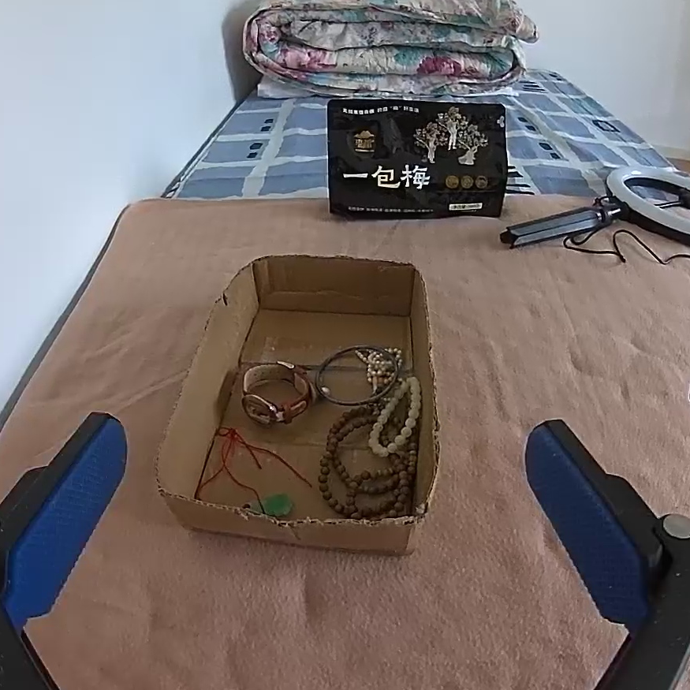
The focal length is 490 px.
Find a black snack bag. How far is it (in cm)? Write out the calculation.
Location: (400, 156)
Edge pixels: (417, 101), (417, 215)
Size in pixels = 215 - 101 = 114 px
Physical size ~ 14.8 cm
Distance from the camera = focal length * physical size / size in pixels = 490 * 14.8 / 114 = 63.6 cm
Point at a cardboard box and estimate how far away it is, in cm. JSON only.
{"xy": [295, 309], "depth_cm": 48.8}
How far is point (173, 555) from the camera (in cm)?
29.0
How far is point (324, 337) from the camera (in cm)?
45.4
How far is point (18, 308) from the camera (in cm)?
43.7
